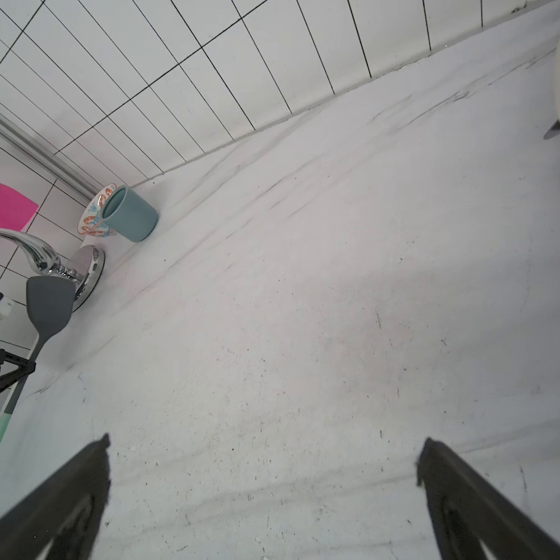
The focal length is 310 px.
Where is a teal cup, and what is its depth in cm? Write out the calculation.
Pixel: (130, 216)
Opposite edges: (108, 199), (151, 231)
Span in the image = √((151 - 108)² + (231 - 199)²) = 54 px
Actual span ≈ 9.9 cm
Distance from the camera = focal length × actual span / span in the image = 310 × 9.9 / 54 = 56.8 cm
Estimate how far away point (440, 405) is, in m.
0.225
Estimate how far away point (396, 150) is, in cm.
35.0
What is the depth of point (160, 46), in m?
0.488
